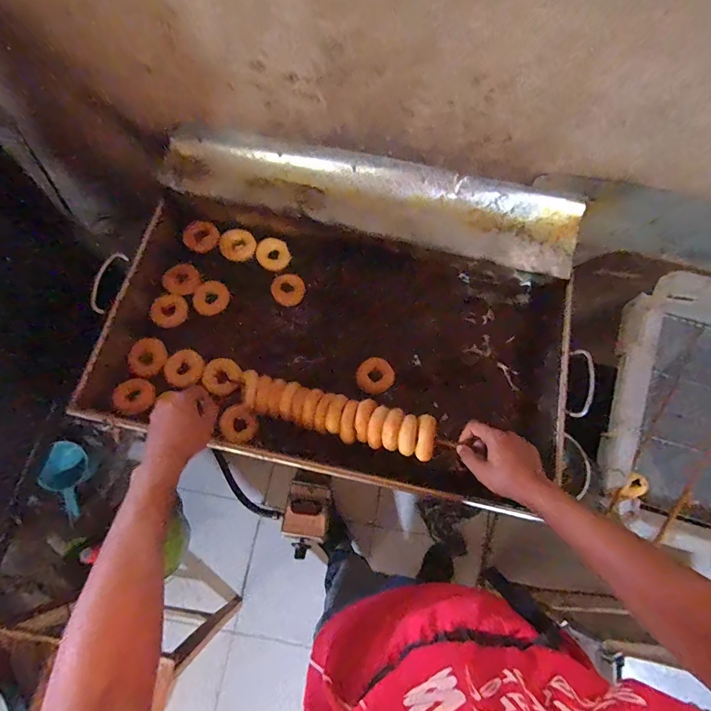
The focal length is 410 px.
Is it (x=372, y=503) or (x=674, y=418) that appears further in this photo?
(x=372, y=503)

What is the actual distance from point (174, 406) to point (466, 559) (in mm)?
1220

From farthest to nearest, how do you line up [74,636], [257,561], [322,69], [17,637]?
[257,561]
[17,637]
[322,69]
[74,636]

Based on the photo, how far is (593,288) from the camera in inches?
40.00

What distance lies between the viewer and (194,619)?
3.742 ft

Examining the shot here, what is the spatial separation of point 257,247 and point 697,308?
89.3cm

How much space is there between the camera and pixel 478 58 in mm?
571

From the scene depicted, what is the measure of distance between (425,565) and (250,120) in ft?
4.61

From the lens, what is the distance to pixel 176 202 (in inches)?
32.67

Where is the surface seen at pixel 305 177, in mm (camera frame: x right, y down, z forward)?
(-100, -353, 809)

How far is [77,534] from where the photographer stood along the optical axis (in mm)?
1146

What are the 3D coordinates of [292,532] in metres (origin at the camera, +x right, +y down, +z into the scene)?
(-0.129, 0.362, 0.838)

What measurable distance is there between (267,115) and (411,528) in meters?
1.31

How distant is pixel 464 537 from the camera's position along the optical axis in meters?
1.41

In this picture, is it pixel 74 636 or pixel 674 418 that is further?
pixel 674 418

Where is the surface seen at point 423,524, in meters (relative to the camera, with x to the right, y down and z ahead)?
(0.241, 0.599, 1.447)

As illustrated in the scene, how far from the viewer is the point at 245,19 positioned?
58.0 centimetres

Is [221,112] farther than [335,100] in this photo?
Yes

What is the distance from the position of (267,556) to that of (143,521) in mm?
1066

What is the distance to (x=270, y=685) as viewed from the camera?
1279 millimetres

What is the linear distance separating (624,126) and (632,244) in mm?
324

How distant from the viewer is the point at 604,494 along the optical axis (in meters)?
0.77

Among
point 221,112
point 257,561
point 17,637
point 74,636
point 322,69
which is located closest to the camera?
point 74,636
